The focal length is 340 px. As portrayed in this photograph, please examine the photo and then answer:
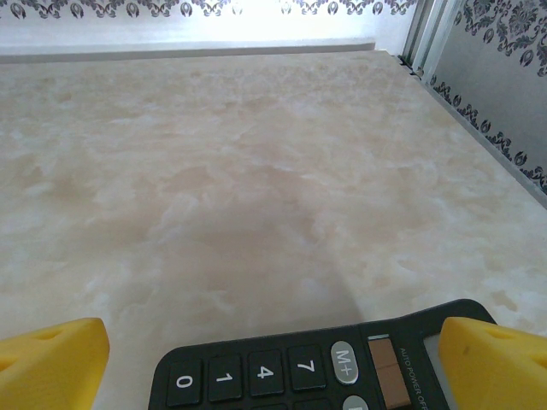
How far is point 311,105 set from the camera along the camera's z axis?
335mm

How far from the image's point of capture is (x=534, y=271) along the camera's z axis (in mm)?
207

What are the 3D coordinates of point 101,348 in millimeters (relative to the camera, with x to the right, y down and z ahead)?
(-47, 38, 90)

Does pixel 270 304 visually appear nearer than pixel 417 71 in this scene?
Yes

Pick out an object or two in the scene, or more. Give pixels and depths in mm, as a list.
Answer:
- black calculator [291,369]: 140 mm

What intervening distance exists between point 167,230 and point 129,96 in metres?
0.185

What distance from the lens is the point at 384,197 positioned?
24.7 cm

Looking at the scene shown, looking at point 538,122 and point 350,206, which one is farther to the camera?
point 538,122

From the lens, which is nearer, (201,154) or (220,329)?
(220,329)

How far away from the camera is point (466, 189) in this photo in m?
0.258

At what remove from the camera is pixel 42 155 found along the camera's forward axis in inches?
10.32

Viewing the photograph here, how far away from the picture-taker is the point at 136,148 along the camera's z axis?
0.274m

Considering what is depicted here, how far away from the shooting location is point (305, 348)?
14.5 cm

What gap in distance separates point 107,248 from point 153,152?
9.7 centimetres

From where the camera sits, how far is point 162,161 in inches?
10.40

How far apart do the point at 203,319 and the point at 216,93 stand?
0.242 meters

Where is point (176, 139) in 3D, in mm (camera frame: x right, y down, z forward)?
(-82, -59, 285)

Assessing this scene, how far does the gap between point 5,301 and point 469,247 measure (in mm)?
275
